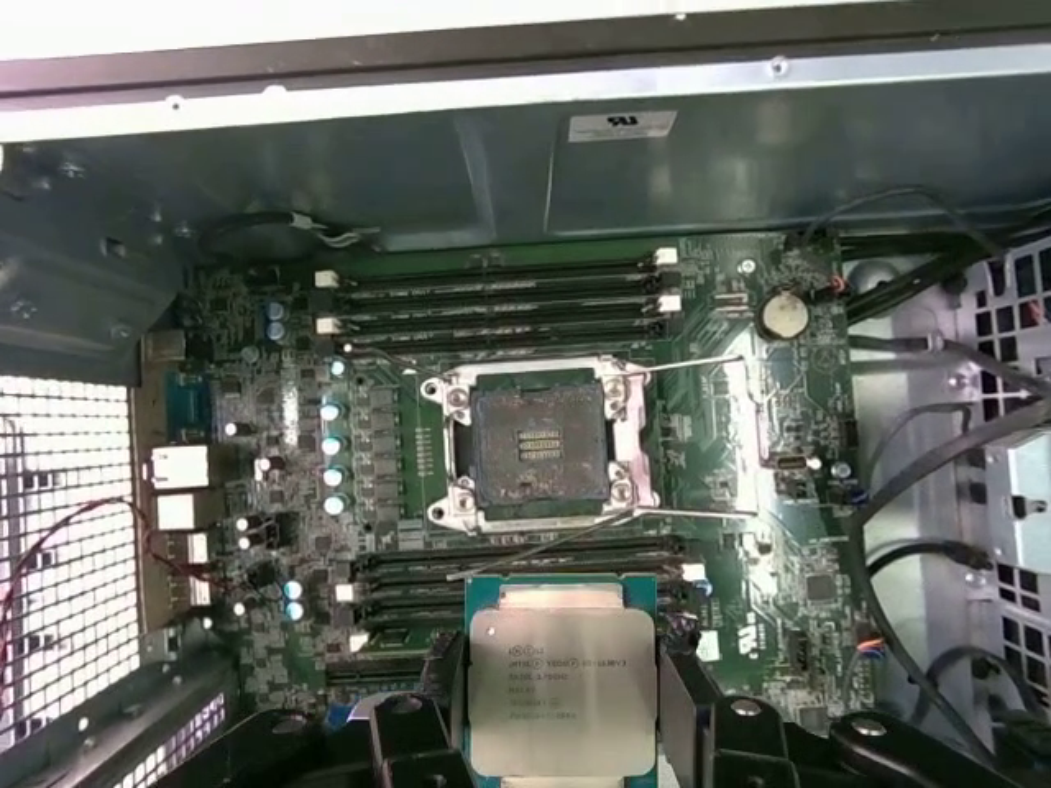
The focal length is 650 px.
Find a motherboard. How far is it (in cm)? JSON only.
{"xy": [411, 417], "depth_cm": 29.6}
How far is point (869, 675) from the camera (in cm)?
29.1
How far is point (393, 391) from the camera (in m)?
0.295
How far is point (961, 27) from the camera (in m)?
0.147
